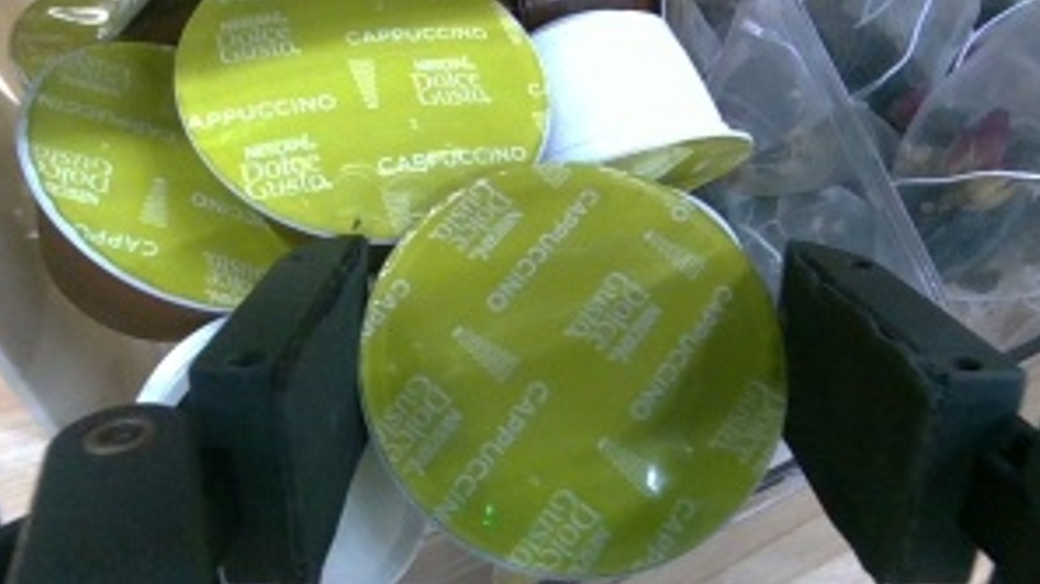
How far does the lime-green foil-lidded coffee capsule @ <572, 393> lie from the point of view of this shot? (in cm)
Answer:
Approximately 8.1 centimetres.
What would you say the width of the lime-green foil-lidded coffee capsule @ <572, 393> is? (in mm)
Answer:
Around 48 millimetres across.
